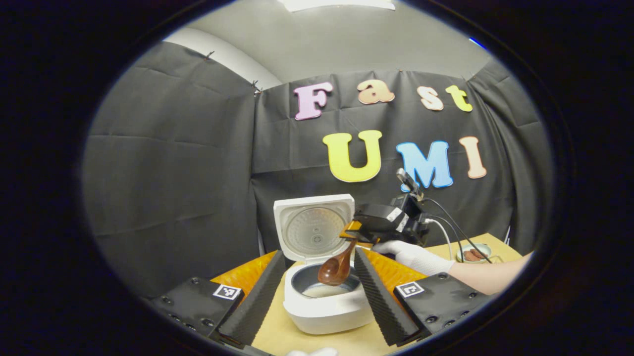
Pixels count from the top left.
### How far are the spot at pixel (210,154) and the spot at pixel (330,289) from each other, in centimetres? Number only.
95.2

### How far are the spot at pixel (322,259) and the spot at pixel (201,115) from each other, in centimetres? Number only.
103.1

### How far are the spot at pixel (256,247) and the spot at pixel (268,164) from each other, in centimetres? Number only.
64.8

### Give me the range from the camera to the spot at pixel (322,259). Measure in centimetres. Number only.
53.0

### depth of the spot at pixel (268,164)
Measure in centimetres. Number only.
102.8

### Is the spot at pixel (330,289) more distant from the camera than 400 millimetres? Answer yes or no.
yes

